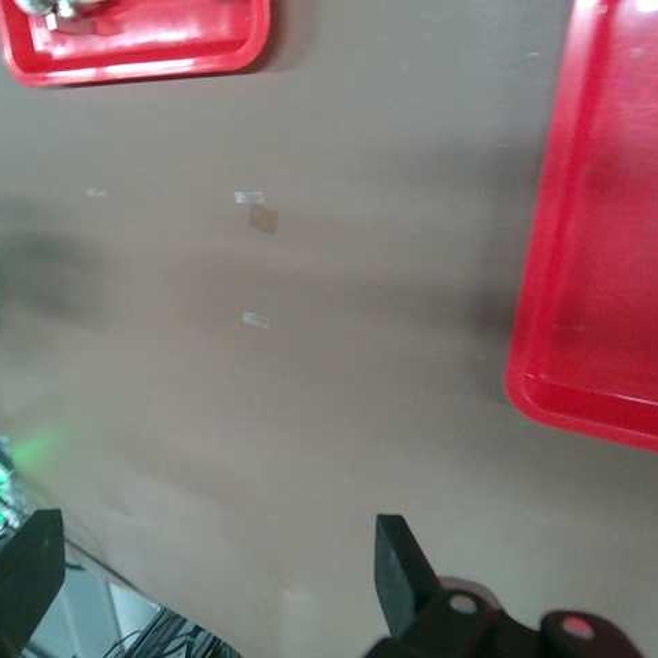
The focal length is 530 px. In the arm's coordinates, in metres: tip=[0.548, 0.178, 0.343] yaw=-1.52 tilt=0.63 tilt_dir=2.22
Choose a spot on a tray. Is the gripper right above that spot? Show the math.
Tray: pixel (627, 235)
Going straight down, the gripper lands at: (461, 243)
Gap right in the image ≈ 0.110 m
Gap up in the image ≈ 0.023 m
Image right, in the arm's axes = (cos(yaw), sin(yaw)) = (cos(-1.52), sin(-1.52)) = (0.051, -0.999)
Image up, in the arm's axes = (-sin(yaw), cos(yaw)) = (0.999, 0.051)
Move = gap right · image right + gap up · image up = 0.110 · (0.051, -0.999) + 0.023 · (0.999, 0.051) = (0.029, -0.109) m
New position = tip + move = (0.548, 0.178) + (0.029, -0.109) = (0.577, 0.069) m
Length of the move = √(0.029² + (-0.109)²) = 0.113 m
Lined up (within 0.02 m)? 0.113 ≥ 0.02, so no
